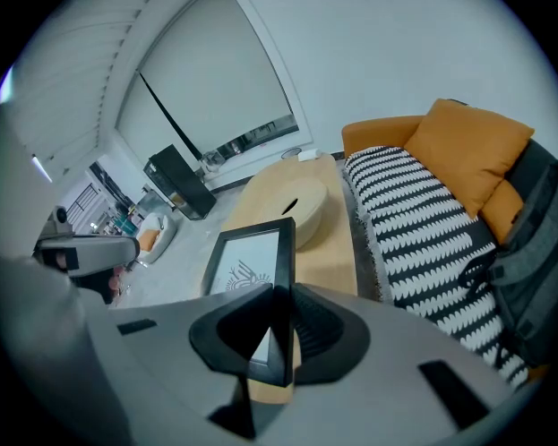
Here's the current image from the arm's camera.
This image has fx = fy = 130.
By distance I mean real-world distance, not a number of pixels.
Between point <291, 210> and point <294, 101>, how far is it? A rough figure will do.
53 in
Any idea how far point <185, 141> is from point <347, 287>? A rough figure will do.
106 in
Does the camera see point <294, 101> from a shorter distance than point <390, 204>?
no
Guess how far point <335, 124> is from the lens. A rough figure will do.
43 in
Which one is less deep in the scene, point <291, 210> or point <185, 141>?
point <291, 210>
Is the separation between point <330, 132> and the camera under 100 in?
yes
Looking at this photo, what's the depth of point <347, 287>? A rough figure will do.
9 in
